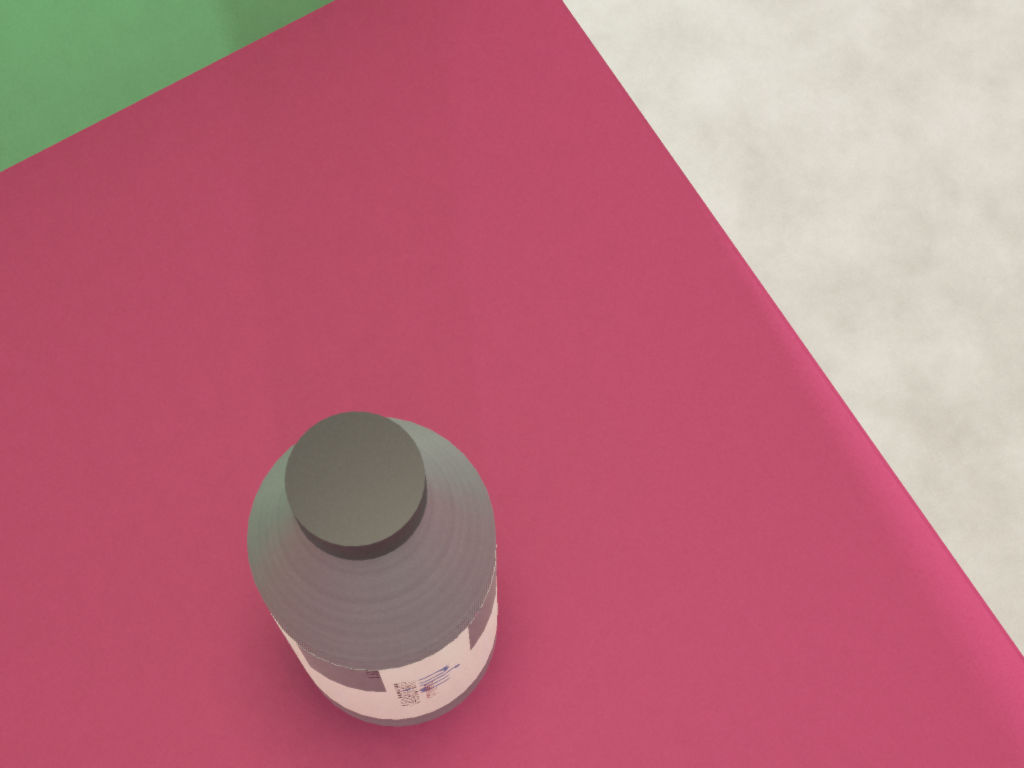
Along the camera's viewing axis, the bottle located at [379, 566] is 0.385m out.
Point [250, 590] has a depth from the camera of 0.526m.
The distance between the lens and point [274, 492] is 0.406m.
The photo places point [158, 384] at a depth of 0.547m.
Point [482, 469] and the bottle located at [379, 566] are 0.156m apart.
